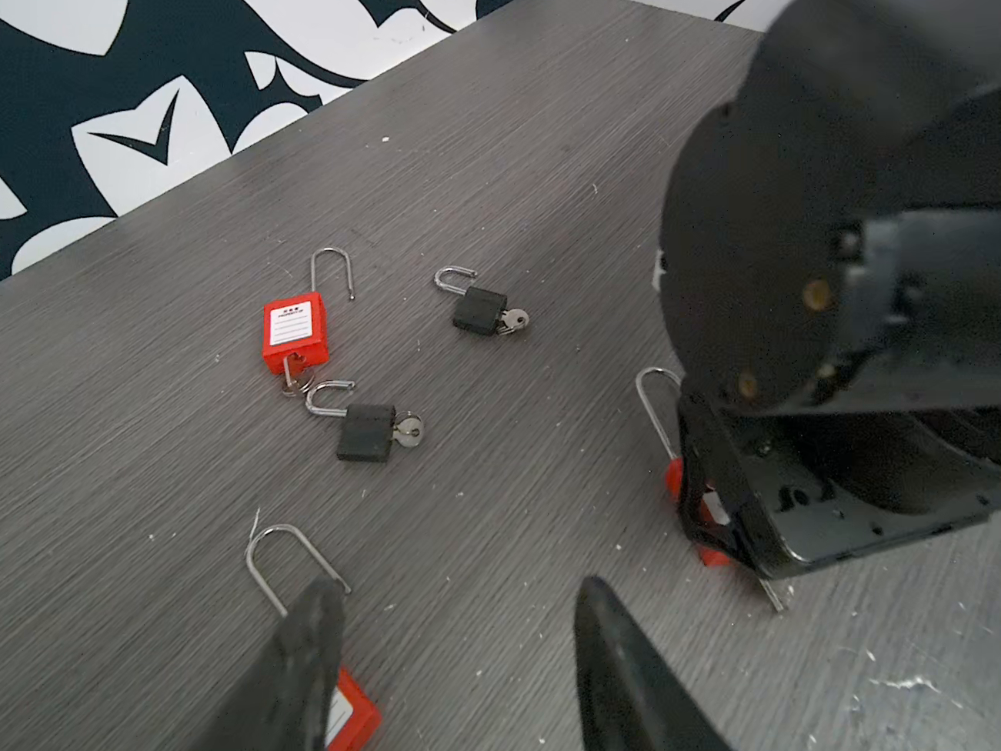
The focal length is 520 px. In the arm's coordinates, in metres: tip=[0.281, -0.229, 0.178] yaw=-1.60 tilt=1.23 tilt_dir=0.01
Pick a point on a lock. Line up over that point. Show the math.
Lock: pixel (353, 719)
Spot straight below the gripper: (492, 741)
Gap right in the picture: about -0.054 m
Gap up in the picture: about 0.006 m
Picture right, in the arm's axes = (cos(yaw), sin(yaw)) = (cos(-1.60), sin(-1.60)) = (-0.029, -1.000)
Picture up, in the arm's axes = (-sin(yaw), cos(yaw)) = (1.000, -0.029)
Move = gap right * picture right + gap up * picture up = -0.054 * (-0.029, -1.000) + 0.006 * (1.000, -0.029) = (0.008, 0.054) m
New position = tip + move = (0.281, -0.229) + (0.008, 0.054) = (0.289, -0.175) m
Distance to move = sqrt(0.008^2 + 0.054^2) = 0.055 m
Lined up before the move (within 0.02 m)? 0.055 >= 0.02, so no
